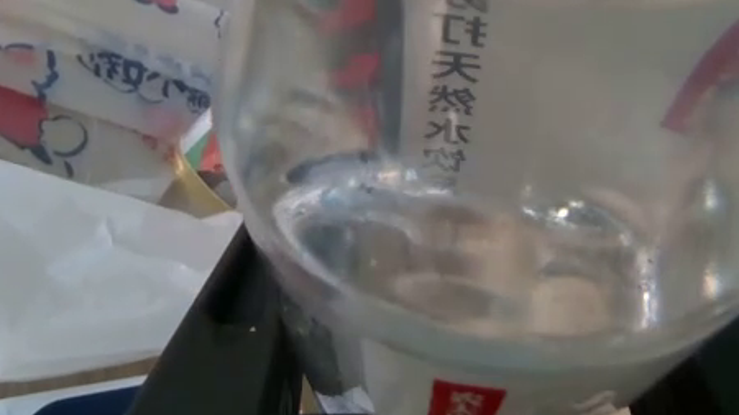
**Estimate depth: the surface at (166, 48).
[A] 156 millimetres
[B] 1213 millimetres
[C] 309 millimetres
[D] 612 millimetres**
[C] 309 millimetres

**Estimate depth: the surface at (0, 109).
[A] 246 millimetres
[B] 401 millimetres
[C] 151 millimetres**
[A] 246 millimetres

**Estimate depth: the surface at (28, 338).
[A] 152 millimetres
[B] 81 millimetres
[C] 288 millimetres**
[A] 152 millimetres

**Estimate depth: the surface at (100, 343).
[A] 167 millimetres
[B] 651 millimetres
[C] 330 millimetres
[D] 85 millimetres**
[A] 167 millimetres

**Estimate depth: the surface at (161, 76).
[A] 197 millimetres
[B] 311 millimetres**
[B] 311 millimetres

**Estimate depth: the surface at (188, 30).
[A] 202 millimetres
[B] 317 millimetres**
[B] 317 millimetres

**If I'm looking through this camera, how far away is the surface at (59, 328)?
[A] 159 millimetres
[B] 77 millimetres**
[A] 159 millimetres

